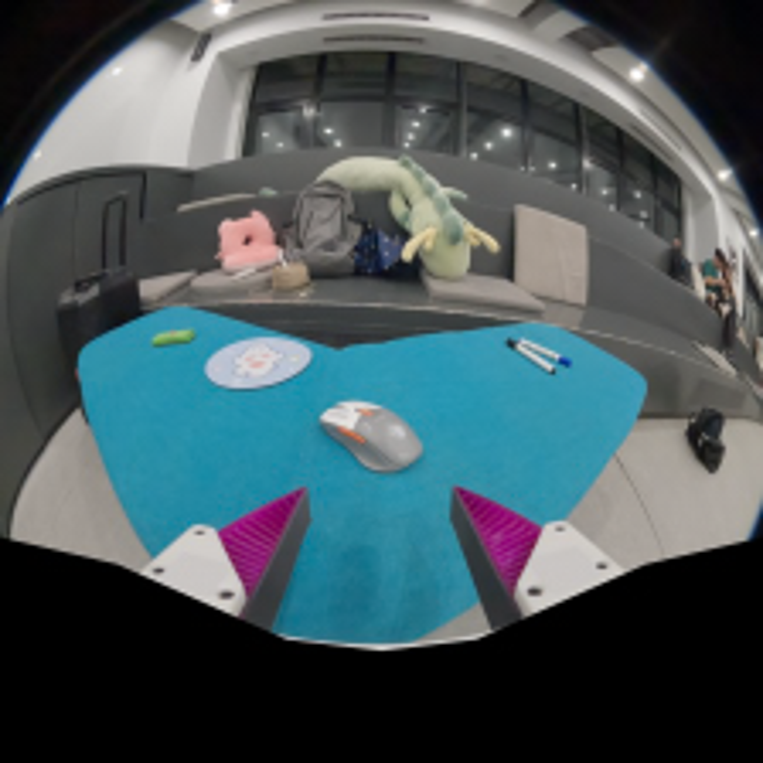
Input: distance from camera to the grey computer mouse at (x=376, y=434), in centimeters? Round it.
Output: 31 cm.
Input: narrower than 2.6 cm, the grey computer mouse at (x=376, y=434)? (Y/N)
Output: N.
